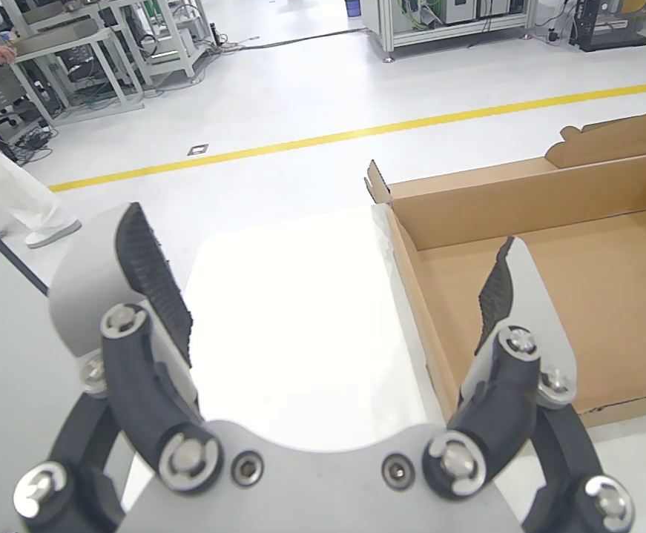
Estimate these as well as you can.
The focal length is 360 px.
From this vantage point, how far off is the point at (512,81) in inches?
83.3

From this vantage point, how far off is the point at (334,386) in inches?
12.7

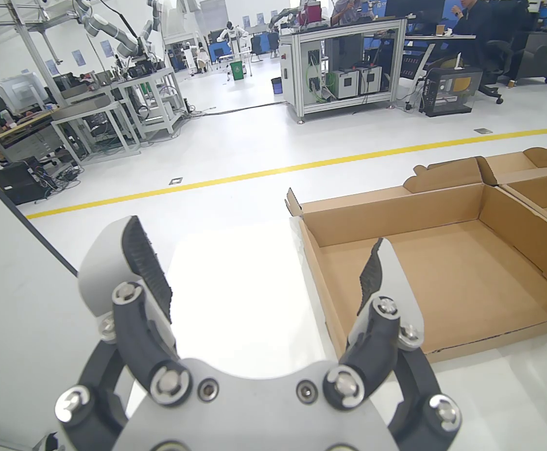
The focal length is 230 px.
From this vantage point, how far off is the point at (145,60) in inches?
120.3

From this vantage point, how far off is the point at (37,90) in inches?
107.6

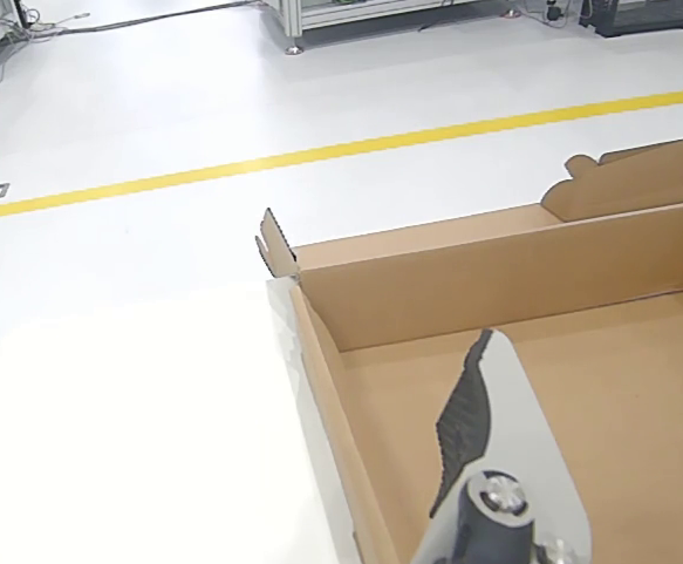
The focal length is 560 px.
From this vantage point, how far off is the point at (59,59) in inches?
129.5

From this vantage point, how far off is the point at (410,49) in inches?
111.8

